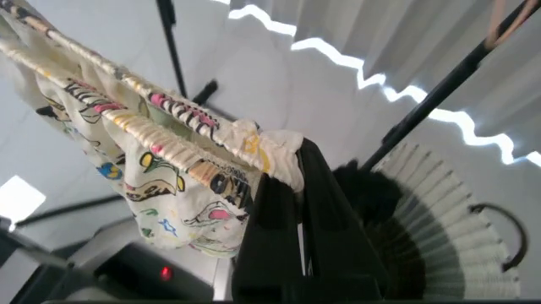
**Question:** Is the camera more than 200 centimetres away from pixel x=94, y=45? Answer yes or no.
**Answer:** No

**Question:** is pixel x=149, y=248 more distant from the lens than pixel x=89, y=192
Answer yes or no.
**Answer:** No

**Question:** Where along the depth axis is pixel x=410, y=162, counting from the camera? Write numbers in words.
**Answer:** Seventy-six centimetres

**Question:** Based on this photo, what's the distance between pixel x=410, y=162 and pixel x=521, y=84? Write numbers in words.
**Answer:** Seventy centimetres

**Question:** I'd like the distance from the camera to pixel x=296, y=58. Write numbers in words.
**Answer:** One hundred forty centimetres

